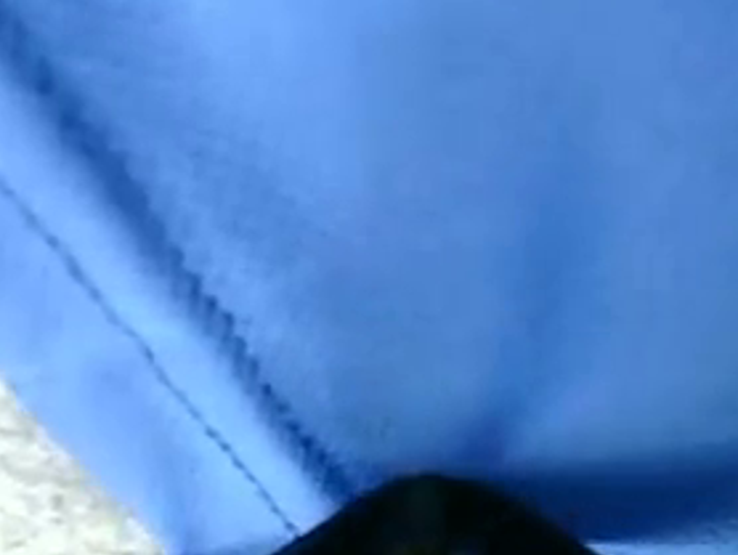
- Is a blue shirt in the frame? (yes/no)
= Yes.
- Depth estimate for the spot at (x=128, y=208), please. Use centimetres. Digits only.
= 10.3
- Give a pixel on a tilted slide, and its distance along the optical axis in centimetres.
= Can't see any tilted slide.
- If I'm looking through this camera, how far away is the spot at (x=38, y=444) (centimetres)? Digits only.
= 12.2
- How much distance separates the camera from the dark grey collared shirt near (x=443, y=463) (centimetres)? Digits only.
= Can't see any dark grey collared shirt.
